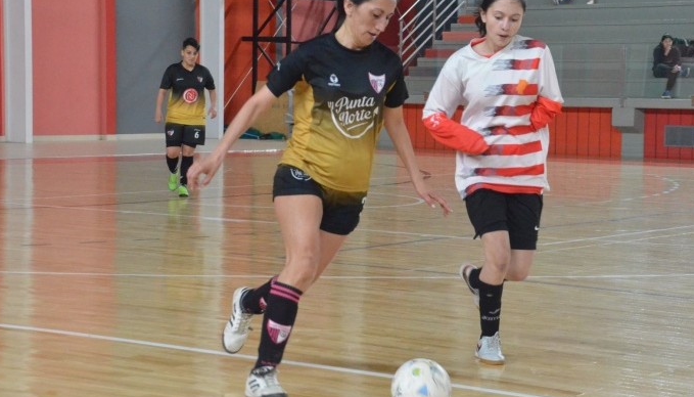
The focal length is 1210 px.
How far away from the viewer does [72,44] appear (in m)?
25.7

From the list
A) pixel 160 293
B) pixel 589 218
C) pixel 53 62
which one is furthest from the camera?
pixel 53 62

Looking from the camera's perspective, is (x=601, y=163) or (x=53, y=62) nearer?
(x=601, y=163)

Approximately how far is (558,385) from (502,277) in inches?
25.8

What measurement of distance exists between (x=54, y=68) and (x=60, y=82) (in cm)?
33

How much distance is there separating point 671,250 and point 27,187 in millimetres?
7818

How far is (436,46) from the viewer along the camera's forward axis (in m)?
27.3

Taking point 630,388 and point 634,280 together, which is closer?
point 630,388

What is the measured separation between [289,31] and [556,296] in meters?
21.6

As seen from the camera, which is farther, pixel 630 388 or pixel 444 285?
pixel 444 285

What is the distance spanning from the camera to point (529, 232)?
533 centimetres

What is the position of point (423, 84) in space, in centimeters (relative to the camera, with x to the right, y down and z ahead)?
(164, -244, 2604)

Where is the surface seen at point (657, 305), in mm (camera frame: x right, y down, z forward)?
(1738, 598, 6775)

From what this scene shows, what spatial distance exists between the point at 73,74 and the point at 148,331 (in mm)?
20932

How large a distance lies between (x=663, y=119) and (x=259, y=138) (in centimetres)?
999

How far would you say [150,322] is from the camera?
595cm

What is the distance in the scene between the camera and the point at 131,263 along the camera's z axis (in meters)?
8.12

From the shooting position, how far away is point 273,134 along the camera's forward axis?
28.4 m

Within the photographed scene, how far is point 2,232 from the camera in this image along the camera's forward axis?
9.73m

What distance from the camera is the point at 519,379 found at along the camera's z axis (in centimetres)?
489

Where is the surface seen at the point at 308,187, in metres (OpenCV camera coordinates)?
(-0.15, -0.04, 4.65)

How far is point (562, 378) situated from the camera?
16.1 feet

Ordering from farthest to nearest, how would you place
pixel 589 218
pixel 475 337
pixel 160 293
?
pixel 589 218, pixel 160 293, pixel 475 337
